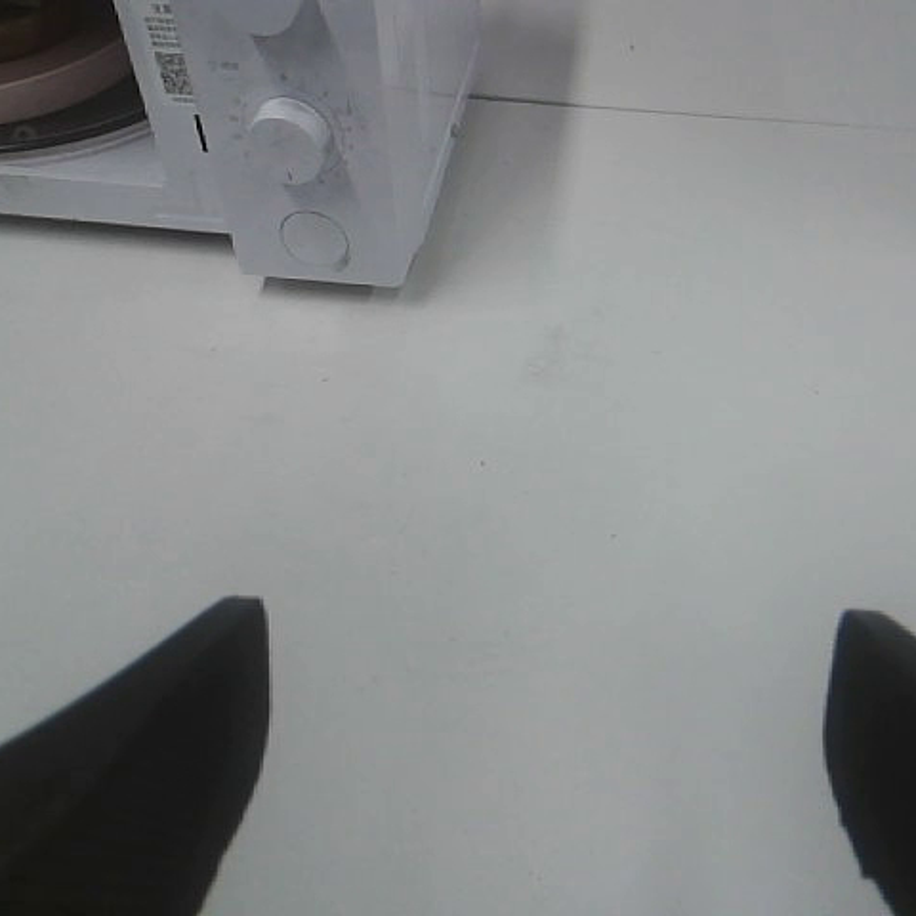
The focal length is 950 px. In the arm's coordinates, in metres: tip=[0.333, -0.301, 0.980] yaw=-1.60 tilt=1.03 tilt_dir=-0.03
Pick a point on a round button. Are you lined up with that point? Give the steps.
Round button: at (289, 134)
Going straight down, the gripper lands: below the picture
Gap right in the picture: about -0.119 m
Gap up in the picture: about 0.335 m
Picture right, in the arm's axes = (cos(yaw), sin(yaw)) = (cos(-1.60), sin(-1.60)) = (-0.029, -1.000)
Picture up, in the arm's axes = (-sin(yaw), cos(yaw)) = (1.000, -0.029)
Move = gap right * picture right + gap up * picture up = -0.119 * (-0.029, -1.000) + 0.335 * (1.000, -0.029) = (0.338, 0.109) m
Target = tip + move = (0.333, -0.301) + (0.338, 0.109) = (0.671, -0.192) m
Length of the move = sqrt(0.338^2 + 0.109^2) = 0.355 m
Lined up (within 0.02 m)? 0.355 >= 0.02, so no
